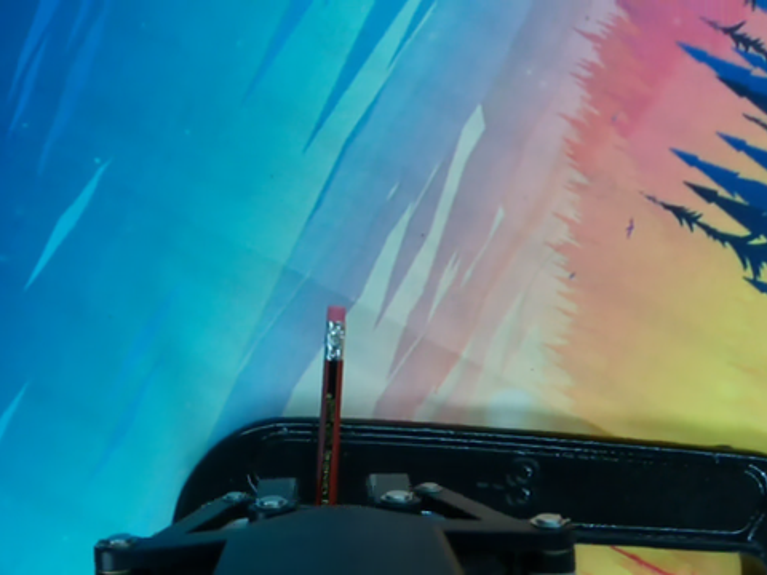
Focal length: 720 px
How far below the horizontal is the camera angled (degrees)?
84
